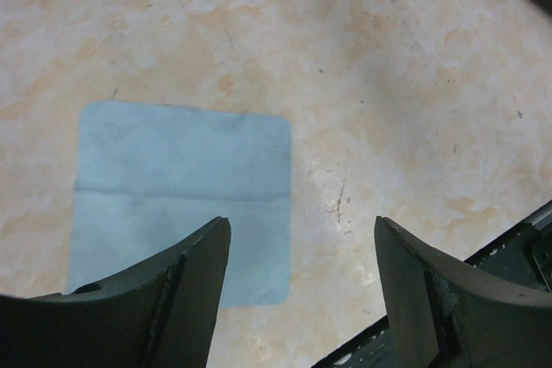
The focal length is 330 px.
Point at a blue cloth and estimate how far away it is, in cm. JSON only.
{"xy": [181, 167], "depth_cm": 22.4}
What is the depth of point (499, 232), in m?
0.291
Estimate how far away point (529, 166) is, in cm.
30.4
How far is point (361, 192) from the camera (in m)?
0.258
